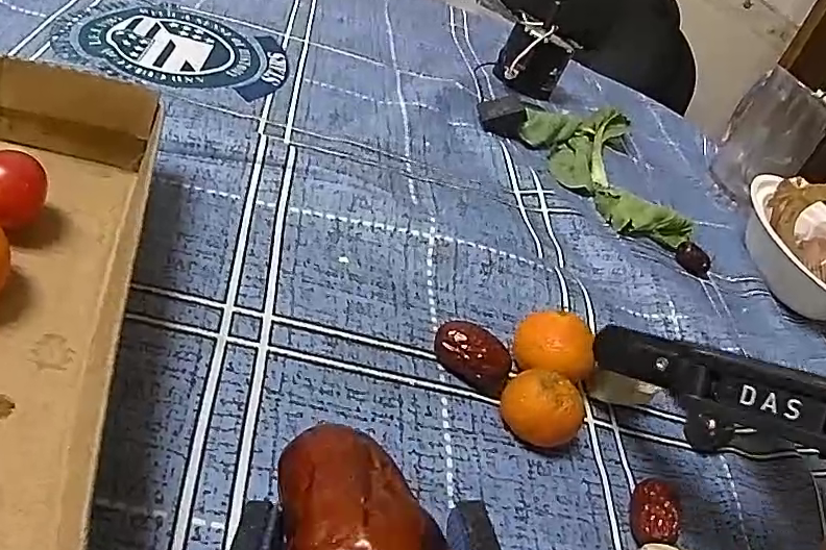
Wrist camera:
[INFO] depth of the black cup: 49.2 centimetres
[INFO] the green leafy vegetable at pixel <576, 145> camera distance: 45.0 centimetres
